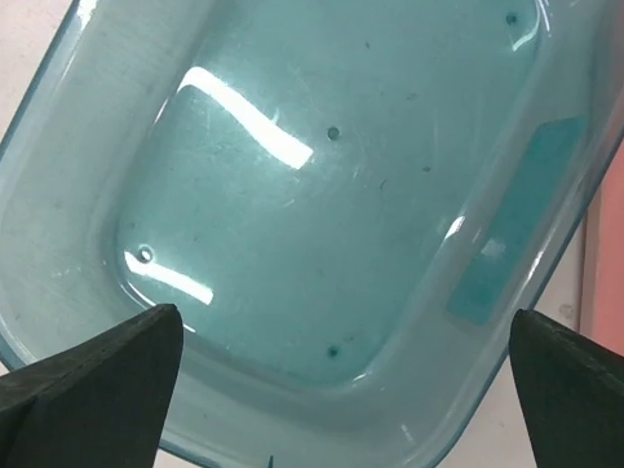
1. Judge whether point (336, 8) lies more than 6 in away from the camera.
Yes.
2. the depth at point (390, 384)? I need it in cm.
Around 35 cm.
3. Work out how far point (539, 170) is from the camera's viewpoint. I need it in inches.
Around 14 in.
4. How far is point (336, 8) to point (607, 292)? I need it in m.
Around 0.24 m.
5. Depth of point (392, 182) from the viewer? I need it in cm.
Around 35 cm.
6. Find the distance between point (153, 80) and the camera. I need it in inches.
Around 13 in.
